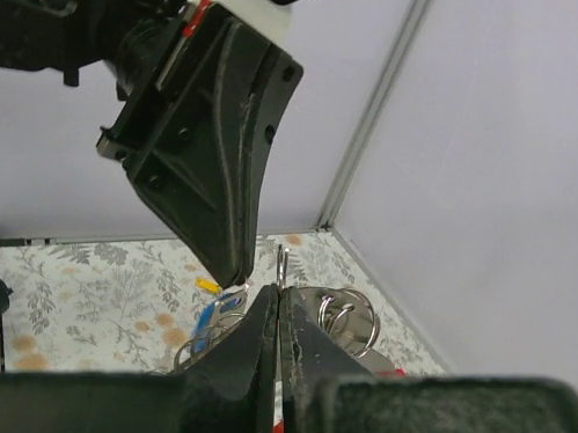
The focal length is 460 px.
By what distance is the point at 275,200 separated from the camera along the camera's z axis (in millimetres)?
1075

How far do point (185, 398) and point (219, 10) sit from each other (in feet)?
0.695

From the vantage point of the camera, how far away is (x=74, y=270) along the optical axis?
0.751 metres

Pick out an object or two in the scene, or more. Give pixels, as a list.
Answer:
- blue tag [205,321]
- wire ring [283,262]

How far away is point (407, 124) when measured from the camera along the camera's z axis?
0.956 meters

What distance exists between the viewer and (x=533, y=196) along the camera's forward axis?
732 millimetres

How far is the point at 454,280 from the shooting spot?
863 mm

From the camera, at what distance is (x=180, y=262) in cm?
85.4

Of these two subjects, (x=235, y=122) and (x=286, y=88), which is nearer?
(x=235, y=122)

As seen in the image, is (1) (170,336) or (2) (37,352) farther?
(1) (170,336)

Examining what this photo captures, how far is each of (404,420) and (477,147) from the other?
86.1 cm

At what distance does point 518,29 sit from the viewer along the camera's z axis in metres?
0.750

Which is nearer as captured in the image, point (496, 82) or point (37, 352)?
point (37, 352)

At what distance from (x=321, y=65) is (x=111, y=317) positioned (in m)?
0.606

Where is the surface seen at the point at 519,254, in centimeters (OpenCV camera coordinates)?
(38.4, 6.3, 75.4)

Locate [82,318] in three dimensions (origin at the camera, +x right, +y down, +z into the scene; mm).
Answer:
(-314, 156, 676)

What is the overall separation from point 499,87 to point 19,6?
729 millimetres

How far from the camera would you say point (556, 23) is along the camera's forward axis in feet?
2.296
